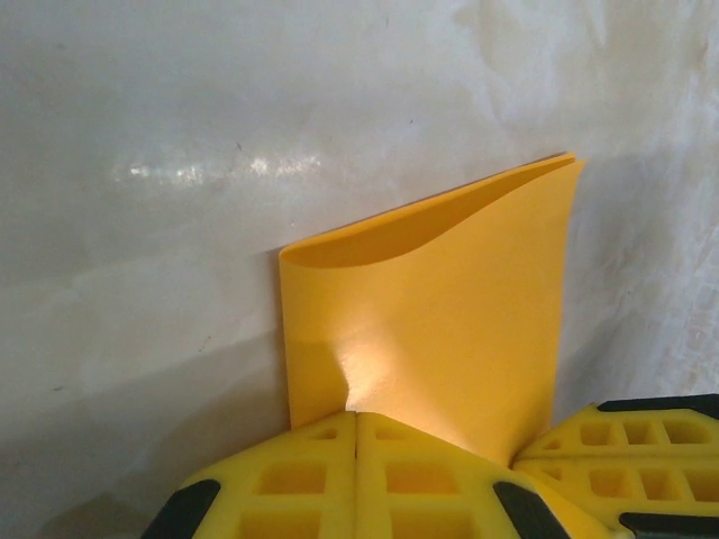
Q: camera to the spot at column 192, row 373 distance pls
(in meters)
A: 0.070 m
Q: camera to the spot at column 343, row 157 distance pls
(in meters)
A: 0.078 m
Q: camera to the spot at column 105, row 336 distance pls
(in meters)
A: 0.060 m
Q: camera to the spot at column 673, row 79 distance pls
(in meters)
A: 0.157 m
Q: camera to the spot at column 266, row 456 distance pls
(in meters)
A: 0.072 m
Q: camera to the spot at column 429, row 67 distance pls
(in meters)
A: 0.085 m
